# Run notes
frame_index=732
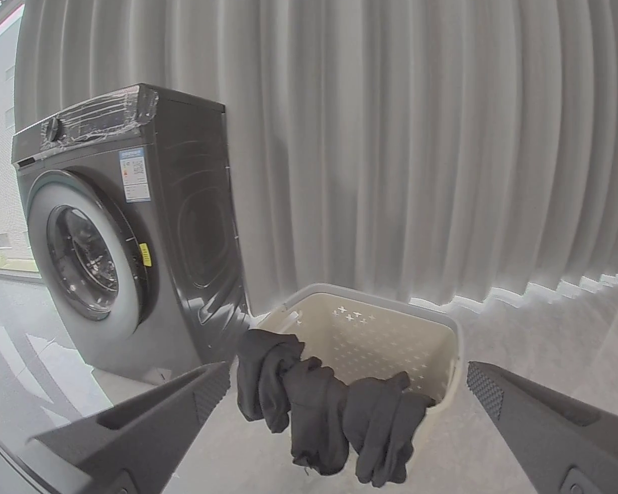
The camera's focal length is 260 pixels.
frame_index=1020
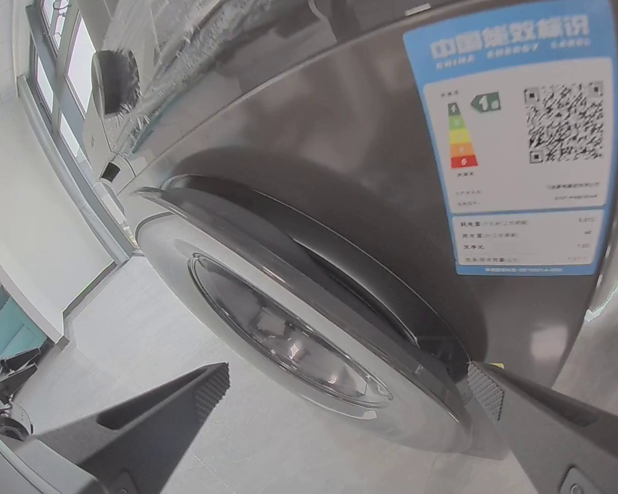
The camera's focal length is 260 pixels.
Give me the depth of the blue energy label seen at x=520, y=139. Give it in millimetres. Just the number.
64
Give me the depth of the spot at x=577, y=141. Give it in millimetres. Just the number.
52
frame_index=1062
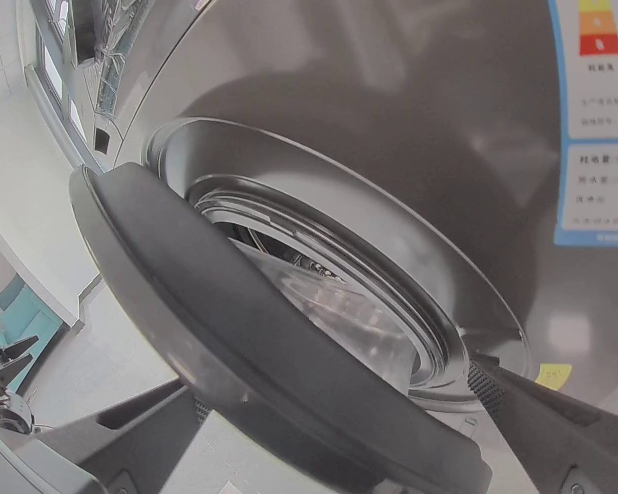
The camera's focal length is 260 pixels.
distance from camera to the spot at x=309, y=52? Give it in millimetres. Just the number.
66
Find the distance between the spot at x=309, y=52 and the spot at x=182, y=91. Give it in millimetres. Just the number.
80
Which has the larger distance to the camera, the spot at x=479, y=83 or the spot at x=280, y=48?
spot at x=280, y=48
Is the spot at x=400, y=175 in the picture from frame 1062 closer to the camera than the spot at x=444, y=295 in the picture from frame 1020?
yes
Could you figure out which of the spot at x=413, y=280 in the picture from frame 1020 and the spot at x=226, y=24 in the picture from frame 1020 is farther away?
spot at x=413, y=280 in the picture from frame 1020
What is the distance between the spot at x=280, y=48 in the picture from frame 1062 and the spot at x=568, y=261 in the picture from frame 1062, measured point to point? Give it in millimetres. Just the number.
118
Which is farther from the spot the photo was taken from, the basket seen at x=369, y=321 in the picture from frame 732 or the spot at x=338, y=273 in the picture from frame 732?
spot at x=338, y=273 in the picture from frame 732
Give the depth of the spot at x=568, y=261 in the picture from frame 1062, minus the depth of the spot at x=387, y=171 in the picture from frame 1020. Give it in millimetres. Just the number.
-41
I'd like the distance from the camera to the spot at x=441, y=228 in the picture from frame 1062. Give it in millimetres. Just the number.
83
